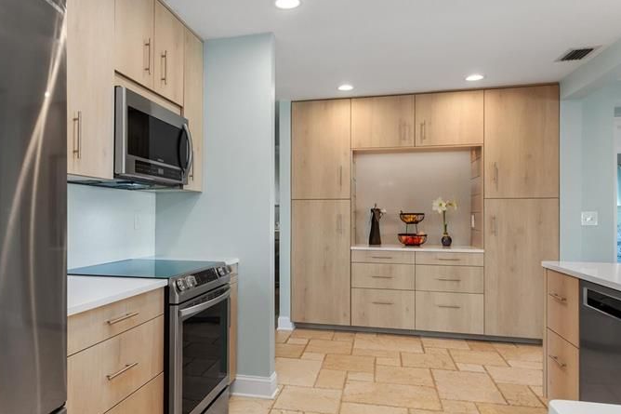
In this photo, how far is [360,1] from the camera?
9.18 feet

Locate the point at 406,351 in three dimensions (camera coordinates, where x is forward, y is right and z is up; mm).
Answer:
(4365, 851, -1303)

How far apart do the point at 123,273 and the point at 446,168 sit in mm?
3975

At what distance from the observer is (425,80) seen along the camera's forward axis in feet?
14.8

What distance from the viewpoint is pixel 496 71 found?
428cm

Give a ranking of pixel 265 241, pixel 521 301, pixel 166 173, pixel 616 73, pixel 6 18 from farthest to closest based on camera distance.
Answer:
pixel 521 301 → pixel 616 73 → pixel 265 241 → pixel 166 173 → pixel 6 18

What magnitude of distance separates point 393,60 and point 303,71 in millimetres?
754

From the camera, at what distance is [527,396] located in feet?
11.0

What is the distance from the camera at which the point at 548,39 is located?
11.6 ft

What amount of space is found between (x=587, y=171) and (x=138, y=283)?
14.3 ft

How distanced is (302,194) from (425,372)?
2138 millimetres

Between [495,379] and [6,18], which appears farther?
[495,379]

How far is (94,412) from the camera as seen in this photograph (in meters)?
1.56

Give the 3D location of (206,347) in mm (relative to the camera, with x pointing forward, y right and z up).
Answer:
(2505, -568, -762)

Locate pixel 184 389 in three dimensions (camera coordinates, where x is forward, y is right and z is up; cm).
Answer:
(220, -61, -87)

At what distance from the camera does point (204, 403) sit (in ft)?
7.95

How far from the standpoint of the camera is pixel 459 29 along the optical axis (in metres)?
3.28

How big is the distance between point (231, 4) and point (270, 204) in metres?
1.27

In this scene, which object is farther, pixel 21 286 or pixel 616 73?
pixel 616 73

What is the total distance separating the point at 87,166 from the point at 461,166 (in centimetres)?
425

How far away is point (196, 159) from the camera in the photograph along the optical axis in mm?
3111

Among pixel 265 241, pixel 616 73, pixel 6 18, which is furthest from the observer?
pixel 616 73

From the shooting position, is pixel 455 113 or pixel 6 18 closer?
pixel 6 18
